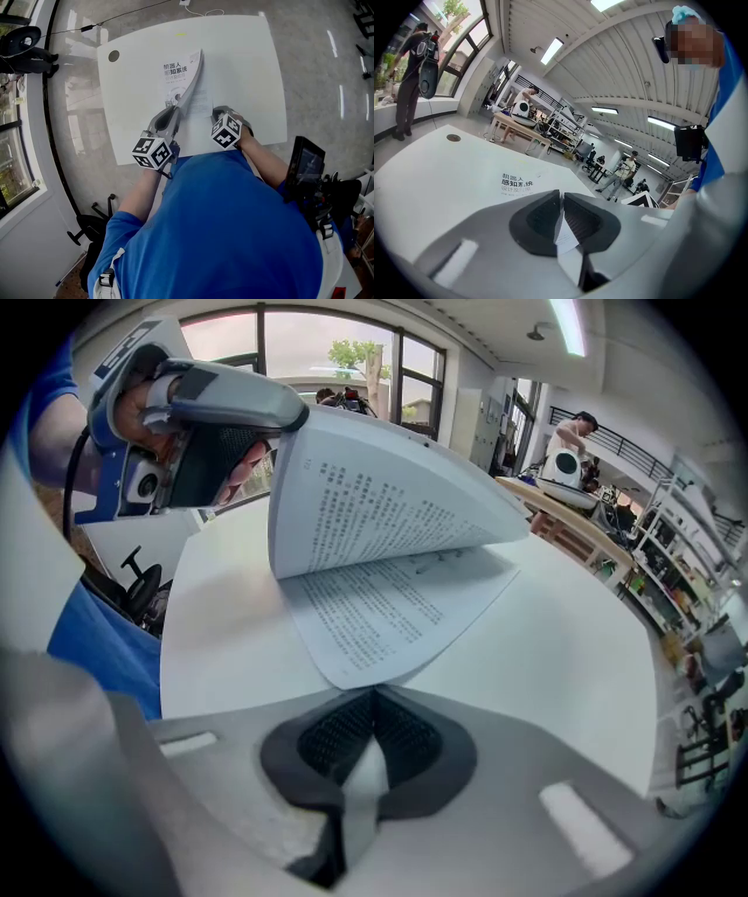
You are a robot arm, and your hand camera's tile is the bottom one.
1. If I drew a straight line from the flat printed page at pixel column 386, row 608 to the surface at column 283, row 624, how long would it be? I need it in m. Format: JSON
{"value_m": 0.088}
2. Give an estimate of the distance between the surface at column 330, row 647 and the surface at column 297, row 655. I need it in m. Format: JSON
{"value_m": 0.025}
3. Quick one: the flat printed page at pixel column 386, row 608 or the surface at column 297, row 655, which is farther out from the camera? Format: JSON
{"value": "flat printed page at pixel column 386, row 608"}
